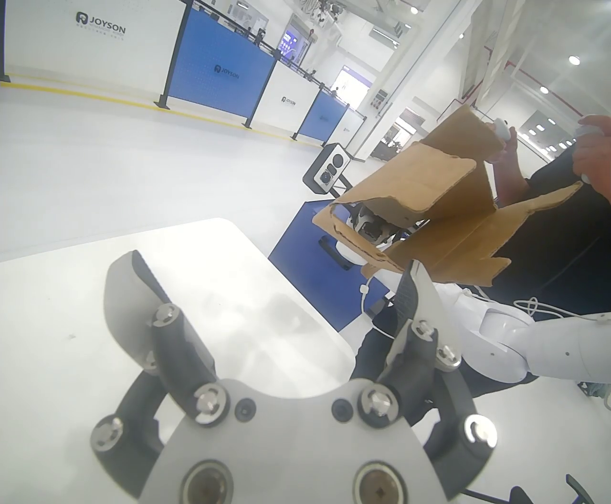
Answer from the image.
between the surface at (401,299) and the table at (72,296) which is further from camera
The table at (72,296)

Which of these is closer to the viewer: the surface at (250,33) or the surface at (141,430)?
The surface at (141,430)

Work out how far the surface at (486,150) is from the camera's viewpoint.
0.4 feet

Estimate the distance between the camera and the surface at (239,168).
8.8 feet

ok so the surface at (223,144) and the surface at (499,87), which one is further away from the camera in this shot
The surface at (499,87)

